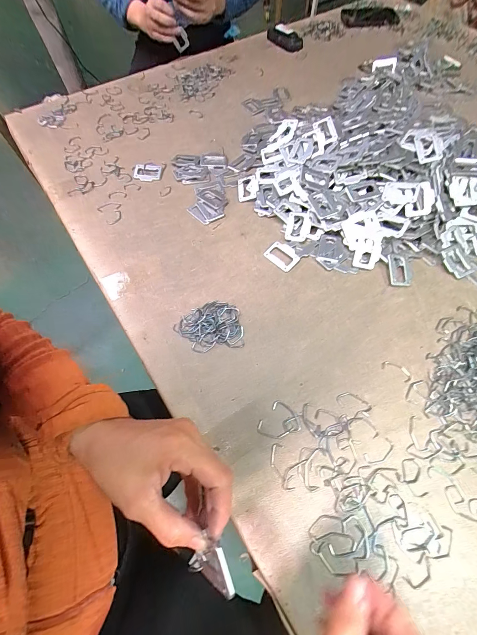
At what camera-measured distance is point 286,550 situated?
0.934 ft

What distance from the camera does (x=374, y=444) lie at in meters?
0.327

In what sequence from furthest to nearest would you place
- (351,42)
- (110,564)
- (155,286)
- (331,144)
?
(351,42) → (331,144) → (155,286) → (110,564)

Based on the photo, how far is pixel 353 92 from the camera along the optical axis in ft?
2.193

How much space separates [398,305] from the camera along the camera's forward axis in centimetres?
40.9

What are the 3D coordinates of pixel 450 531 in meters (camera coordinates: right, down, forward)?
(0.222, 0.224, 0.291)

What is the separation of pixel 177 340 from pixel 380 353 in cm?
27.6

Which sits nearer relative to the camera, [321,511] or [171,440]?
[171,440]

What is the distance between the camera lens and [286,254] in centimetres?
44.8

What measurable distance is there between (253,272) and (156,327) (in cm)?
17.0

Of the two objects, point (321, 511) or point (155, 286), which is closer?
point (321, 511)

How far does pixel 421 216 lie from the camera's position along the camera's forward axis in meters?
0.444

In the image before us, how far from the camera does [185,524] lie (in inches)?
7.41

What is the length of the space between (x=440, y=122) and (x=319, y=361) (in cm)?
53.9

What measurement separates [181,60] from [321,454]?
987 mm

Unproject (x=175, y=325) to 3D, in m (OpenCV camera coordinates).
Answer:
(-0.089, 0.012, 0.392)

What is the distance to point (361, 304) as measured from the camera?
41.1cm

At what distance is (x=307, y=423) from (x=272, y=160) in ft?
1.548

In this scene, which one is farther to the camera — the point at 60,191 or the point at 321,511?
the point at 60,191

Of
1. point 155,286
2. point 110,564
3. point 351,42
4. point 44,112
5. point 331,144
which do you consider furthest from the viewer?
point 351,42

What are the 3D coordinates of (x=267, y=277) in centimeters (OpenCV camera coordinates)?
(4.4, -6.2, 43.3)

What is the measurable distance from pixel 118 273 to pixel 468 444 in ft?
1.689

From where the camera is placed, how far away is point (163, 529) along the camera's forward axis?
0.184 meters
